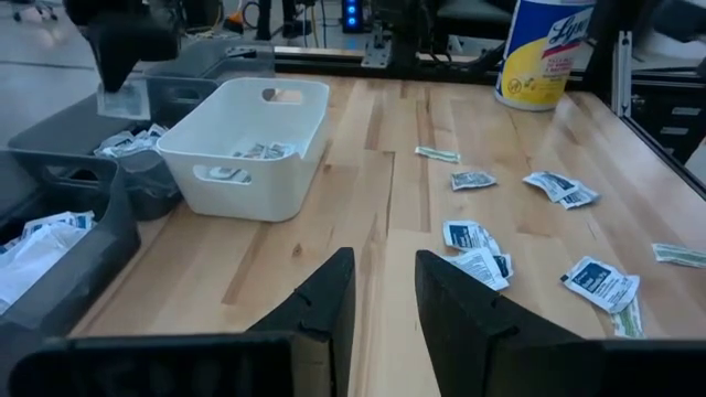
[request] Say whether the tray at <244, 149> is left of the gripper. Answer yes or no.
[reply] yes
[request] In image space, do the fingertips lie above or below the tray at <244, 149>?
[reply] Below.
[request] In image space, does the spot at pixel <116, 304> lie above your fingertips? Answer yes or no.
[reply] No.
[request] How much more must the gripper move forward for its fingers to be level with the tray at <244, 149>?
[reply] 39.9 centimeters forward.
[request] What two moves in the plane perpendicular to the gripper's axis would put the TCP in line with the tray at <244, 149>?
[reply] 16.8 centimeters left; 4.6 centimeters down.
